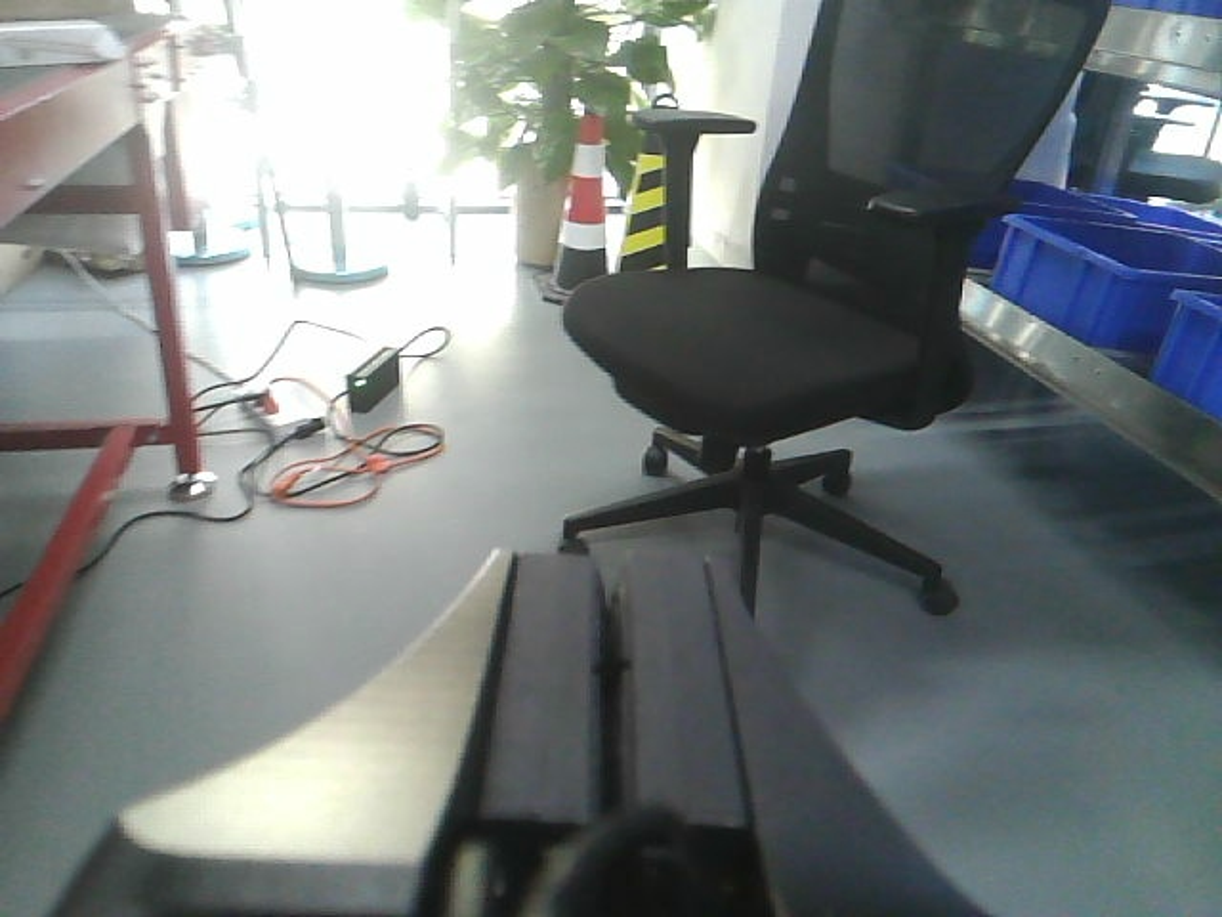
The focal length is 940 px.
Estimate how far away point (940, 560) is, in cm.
168.2
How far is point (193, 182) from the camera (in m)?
1.809
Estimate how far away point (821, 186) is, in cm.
161.3
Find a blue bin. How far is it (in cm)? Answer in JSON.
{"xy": [1100, 281], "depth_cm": 168.6}
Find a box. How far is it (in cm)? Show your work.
Position in the image: (1186, 371)
Endpoints: (1186, 291), (1186, 400)
Span in the image = 400 - 291 = 109 px
Physical span ≈ 17.3 cm
Distance = focal length * physical span / span in the image = 940 * 17.3 / 109 = 149.2 cm
